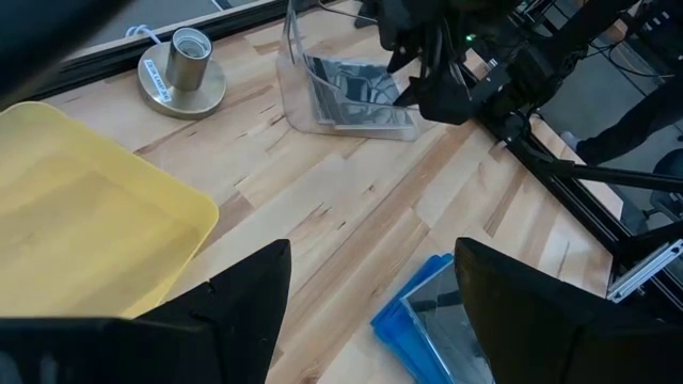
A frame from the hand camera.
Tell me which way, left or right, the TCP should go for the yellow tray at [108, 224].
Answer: Left for the yellow tray.
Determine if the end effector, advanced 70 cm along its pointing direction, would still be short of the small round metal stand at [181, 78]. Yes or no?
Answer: No.
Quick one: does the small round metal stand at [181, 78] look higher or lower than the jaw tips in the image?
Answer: In the image, the small round metal stand at [181, 78] appears higher than the jaw tips.
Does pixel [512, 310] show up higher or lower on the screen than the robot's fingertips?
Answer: In the image, pixel [512, 310] appears lower than the robot's fingertips.
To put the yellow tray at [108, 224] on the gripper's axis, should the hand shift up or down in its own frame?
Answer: It's down.
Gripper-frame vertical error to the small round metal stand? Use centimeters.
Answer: It's 4.8 cm up.
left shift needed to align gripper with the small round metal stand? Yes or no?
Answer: Yes.
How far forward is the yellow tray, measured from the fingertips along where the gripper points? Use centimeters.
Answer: Roughly 20.0 cm.
